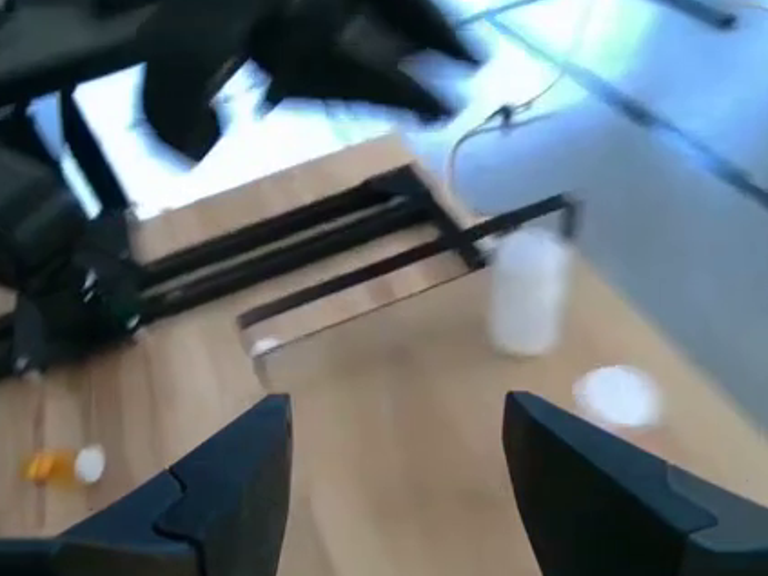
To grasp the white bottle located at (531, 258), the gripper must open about 3.6 centimeters.
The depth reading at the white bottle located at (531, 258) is 27.2 centimeters.
